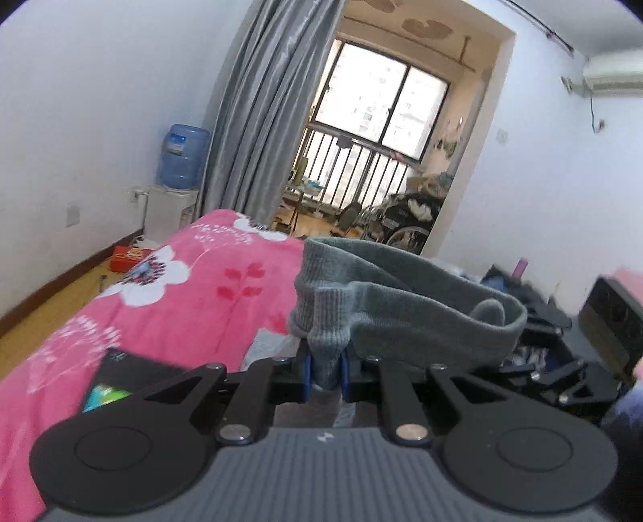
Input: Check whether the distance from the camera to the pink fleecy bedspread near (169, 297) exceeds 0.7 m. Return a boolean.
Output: false
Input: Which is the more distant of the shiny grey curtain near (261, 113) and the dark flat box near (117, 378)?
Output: shiny grey curtain
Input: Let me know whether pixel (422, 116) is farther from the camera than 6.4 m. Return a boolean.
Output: false
